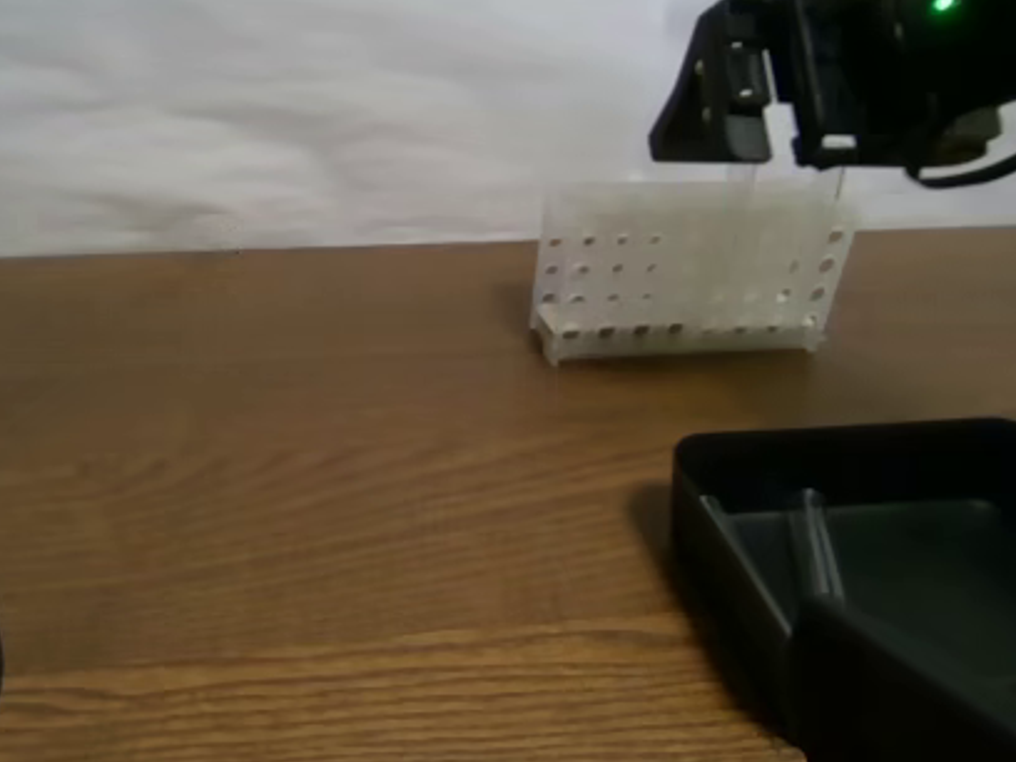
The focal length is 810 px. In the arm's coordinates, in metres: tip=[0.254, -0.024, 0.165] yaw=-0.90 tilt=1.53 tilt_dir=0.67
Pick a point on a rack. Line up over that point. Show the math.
Rack: at (698, 270)
Going straight down, the gripper lands: below the image
Error right in the image: about 0.175 m
Error up in the image: about 0.377 m
Image right, in the arm's axes = (cos(yaw), sin(yaw)) = (cos(-0.90), sin(-0.90)) = (0.622, -0.783)
Image up, in the arm's axes = (-sin(yaw), cos(yaw)) = (0.783, 0.622)
Move = error right * image right + error up * image up = 0.175 * (0.622, -0.783) + 0.377 * (0.783, 0.622) = (0.404, 0.097) m
Target = tip + move = (0.254, -0.024) + (0.404, 0.097) = (0.658, 0.073) m
Distance to move = sqrt(0.404^2 + 0.097^2) = 0.415 m
Lined up to begin with (within 0.02 m)? 0.415 >= 0.02, so no
